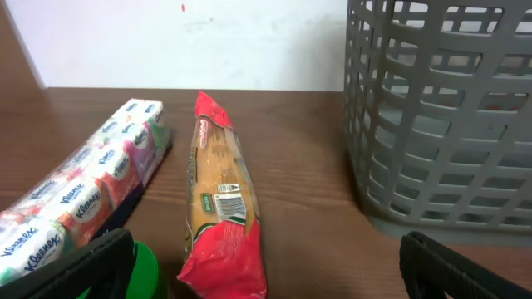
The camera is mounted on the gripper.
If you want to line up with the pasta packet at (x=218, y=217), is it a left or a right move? Left
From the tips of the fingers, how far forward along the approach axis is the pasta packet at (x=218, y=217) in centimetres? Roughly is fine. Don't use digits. Twelve centimetres
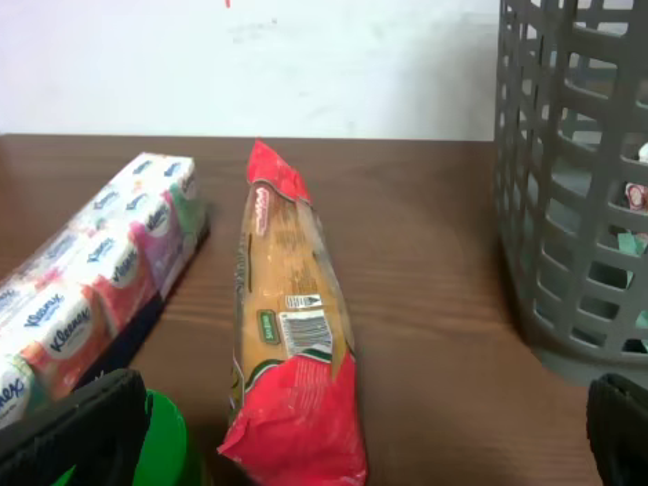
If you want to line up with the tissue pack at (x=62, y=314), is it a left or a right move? Left
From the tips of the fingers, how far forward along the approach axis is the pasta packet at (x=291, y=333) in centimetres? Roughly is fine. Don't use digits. Thirteen centimetres
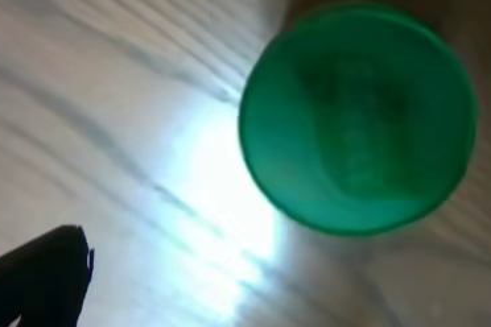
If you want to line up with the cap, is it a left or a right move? Right
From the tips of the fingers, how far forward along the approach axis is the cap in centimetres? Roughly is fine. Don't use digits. Three centimetres
